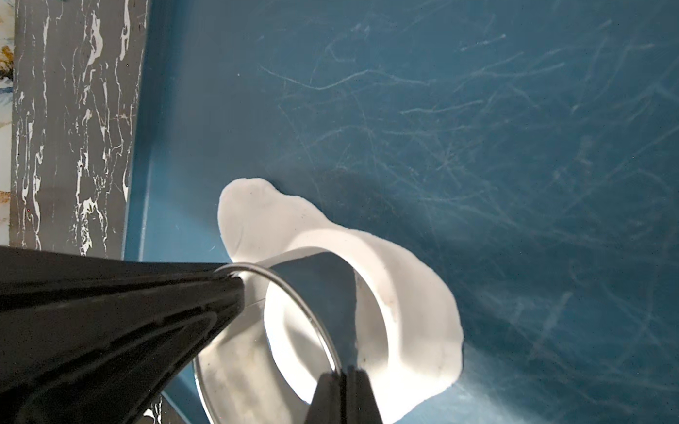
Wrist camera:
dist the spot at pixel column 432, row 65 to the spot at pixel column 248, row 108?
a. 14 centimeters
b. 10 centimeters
b
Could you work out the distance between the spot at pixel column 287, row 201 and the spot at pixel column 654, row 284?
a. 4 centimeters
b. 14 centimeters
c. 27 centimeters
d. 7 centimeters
b
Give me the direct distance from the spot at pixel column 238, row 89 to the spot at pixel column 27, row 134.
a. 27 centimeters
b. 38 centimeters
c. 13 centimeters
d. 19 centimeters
b
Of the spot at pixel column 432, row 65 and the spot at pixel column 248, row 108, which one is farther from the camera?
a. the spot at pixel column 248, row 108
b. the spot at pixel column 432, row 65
a
